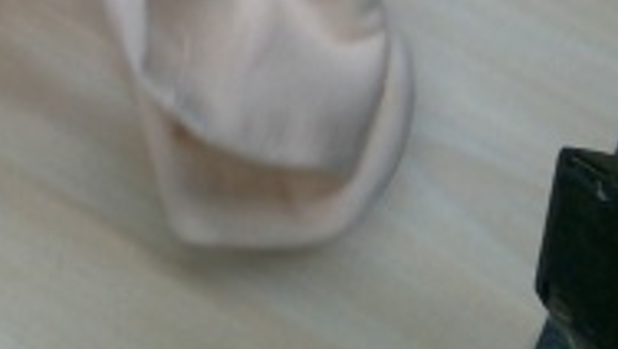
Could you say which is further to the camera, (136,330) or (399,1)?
(399,1)

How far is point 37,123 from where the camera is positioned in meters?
0.204

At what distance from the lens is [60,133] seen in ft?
0.674

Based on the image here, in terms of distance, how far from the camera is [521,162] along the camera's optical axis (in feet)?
0.770

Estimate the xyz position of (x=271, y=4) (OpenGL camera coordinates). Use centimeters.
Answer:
(-1.2, 5.4, -22.6)

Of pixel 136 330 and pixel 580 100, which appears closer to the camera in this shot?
pixel 136 330

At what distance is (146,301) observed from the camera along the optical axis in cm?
20.4

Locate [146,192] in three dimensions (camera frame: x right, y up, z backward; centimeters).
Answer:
(-4.8, -0.5, -20.8)

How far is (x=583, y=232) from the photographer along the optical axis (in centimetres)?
9.3

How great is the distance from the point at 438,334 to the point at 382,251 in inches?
1.10

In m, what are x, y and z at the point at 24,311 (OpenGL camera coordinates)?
(-0.081, -0.039, -0.195)

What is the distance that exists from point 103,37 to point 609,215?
0.539ft

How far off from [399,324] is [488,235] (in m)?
0.038

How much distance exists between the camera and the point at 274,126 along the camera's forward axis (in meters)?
0.220

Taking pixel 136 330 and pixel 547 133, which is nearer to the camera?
pixel 136 330

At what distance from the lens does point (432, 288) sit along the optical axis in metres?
0.223

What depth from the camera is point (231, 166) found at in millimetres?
215

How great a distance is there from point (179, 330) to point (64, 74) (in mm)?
84

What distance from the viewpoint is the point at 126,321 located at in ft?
0.661

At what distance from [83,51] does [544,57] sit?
0.476ft

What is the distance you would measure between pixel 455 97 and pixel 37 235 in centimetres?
13.4
